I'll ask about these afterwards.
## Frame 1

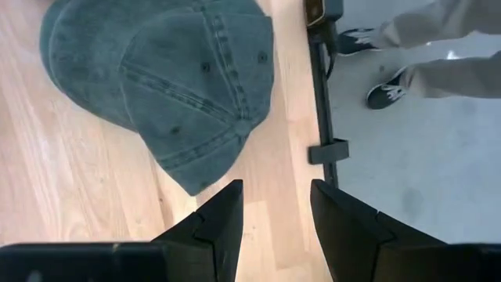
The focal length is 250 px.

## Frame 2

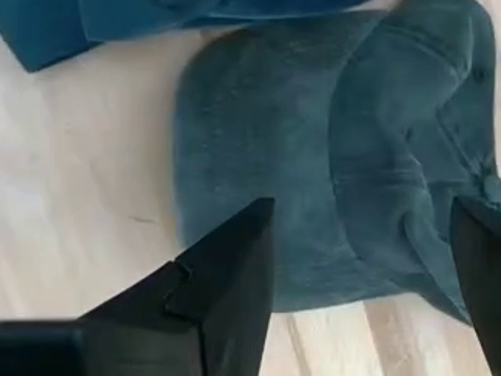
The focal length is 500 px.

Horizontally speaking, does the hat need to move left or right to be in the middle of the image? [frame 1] right
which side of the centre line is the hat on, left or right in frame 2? right
